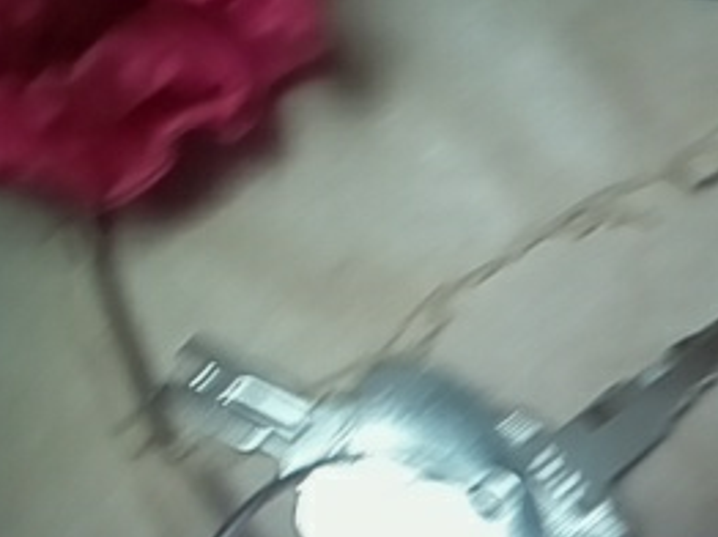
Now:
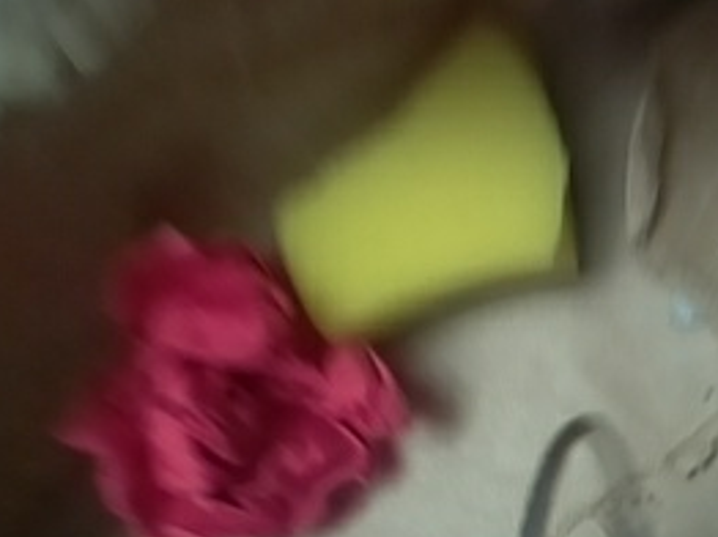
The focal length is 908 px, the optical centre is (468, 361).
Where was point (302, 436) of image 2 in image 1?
[146, 34]
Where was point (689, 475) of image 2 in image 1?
[697, 188]
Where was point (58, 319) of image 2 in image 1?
out of view
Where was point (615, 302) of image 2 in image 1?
out of view
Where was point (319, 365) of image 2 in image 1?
out of view
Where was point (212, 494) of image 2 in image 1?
out of view
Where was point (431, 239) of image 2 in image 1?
out of view
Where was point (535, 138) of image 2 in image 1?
out of view
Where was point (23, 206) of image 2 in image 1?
out of view
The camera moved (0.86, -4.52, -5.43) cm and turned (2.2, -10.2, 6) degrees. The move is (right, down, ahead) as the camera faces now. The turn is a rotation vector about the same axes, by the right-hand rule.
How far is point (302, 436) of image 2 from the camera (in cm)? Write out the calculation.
In image 1: (146, 34)
Lens distortion: small
With the camera's turn undone = (146, 34) rotated by (-2.2, 10.2, -6) degrees = (293, 112)
Disparity in y = 112 - 436 = -324 px
Pixels from centre = 112 - 361 = -249 px
Depth = (focal length × move down - pixels from centre × move ahead) / disparity = (908 × (-4.52) - (-249) × (-5.43)) / (-324) = (-4104.16 - 1352.07) / (-324) = -5456.23 / (-324) = 16.8 cm
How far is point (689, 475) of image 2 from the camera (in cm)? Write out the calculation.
In image 1: (697, 188)
Lens distortion: small
With the camera's turn undone = (697, 188) rotated by (-2.2, 10.2, -6) degrees = (857, 181)
Disparity in y = 181 - 475 = -294 px
Pixels from centre = 181 - 361 = -180 px
Depth = (focal length × move down - pixels from centre × move ahead) / disparity = (908 × (-4.52) - (-180) × (-5.43)) / (-294) = (-4104.16 - 977.4) / (-294) = -5081.56 / (-294) = 17.3 cm
